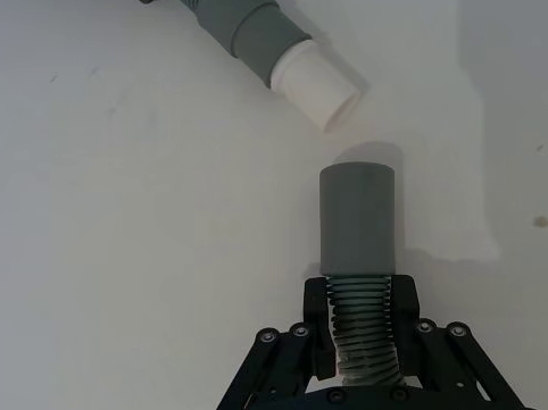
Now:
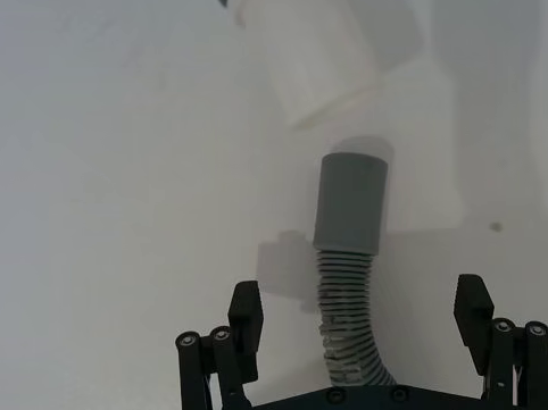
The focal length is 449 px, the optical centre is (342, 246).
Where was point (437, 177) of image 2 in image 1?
[461, 172]
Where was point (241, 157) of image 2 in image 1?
[239, 185]
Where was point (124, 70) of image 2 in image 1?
[112, 115]
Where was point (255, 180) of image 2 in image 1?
[257, 207]
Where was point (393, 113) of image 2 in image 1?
[399, 107]
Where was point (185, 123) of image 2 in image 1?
[178, 158]
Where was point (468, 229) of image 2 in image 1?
[509, 227]
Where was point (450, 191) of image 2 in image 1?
[479, 185]
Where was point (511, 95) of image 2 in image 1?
[535, 63]
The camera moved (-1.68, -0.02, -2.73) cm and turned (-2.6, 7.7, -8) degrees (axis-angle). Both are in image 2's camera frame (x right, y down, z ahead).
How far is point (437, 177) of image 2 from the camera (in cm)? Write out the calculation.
Match in image 1: (461, 172)
Lens distortion: small
Corrected for the turn = (461, 172) rotated by (2.6, -7.7, 8) degrees = (409, 166)
Shift in x = 409 - 437 = -28 px
Pixels from centre = 409 - 342 = 67 px
Depth = (focal length * move right - pixels from centre * move ahead) / shift = (449 * (-1.68) - 67 * (-2.73)) / (-28) = (-754.32 - (-182.91)) / (-28) = -571.41 / (-28) = 20.4 cm
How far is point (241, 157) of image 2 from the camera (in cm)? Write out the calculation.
Match in image 1: (239, 185)
Lens distortion: small
Corrected for the turn = (239, 185) rotated by (2.6, -7.7, 8) degrees = (184, 142)
Shift in x = 184 - 241 = -57 px
Pixels from centre = 184 - 342 = -158 px
Depth = (focal length * move right - pixels from centre * move ahead) / shift = (449 * (-1.68) - (-158) * (-2.73)) / (-57) = (-754.32 - 431.34) / (-57) = -1185.66 / (-57) = 20.8 cm
